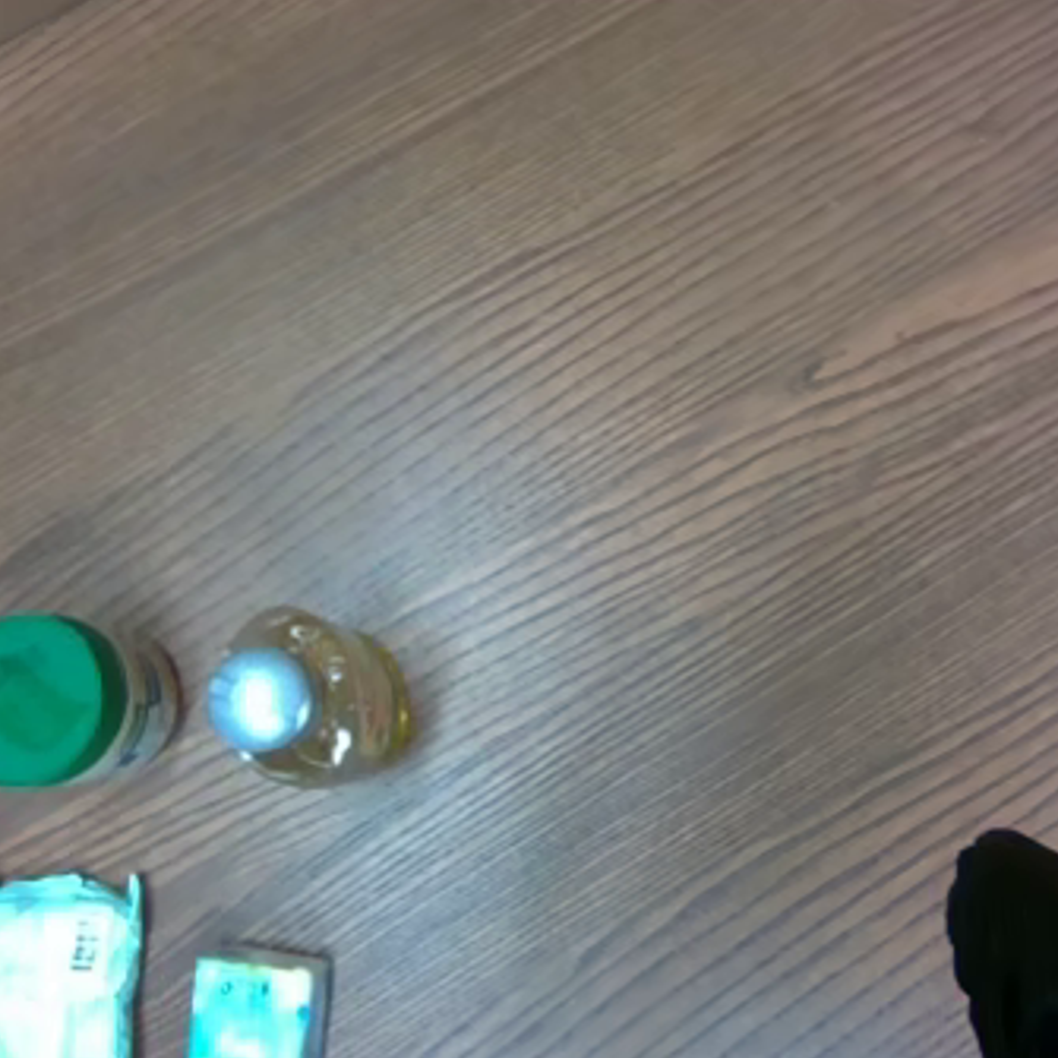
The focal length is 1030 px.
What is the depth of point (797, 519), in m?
0.46
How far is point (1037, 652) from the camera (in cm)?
44.2
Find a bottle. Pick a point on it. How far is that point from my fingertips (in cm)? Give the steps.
Where the fingertips would meet: pixel (462, 880), depth ≈ 9.5 cm
Bottle: pixel (55, 699), depth ≈ 38.6 cm
Forward = object depth − fingertip depth = 38.6 − 9.5 = 29.1 cm
Right of the fingertips ≈ -15.4 cm
Down from the fingertips ≈ 3.9 cm
Total distance = √(forward² + right² + down²) = √(29.1² + (-15.4)² + 3.9²) = 33.2 cm
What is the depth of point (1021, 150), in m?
0.49
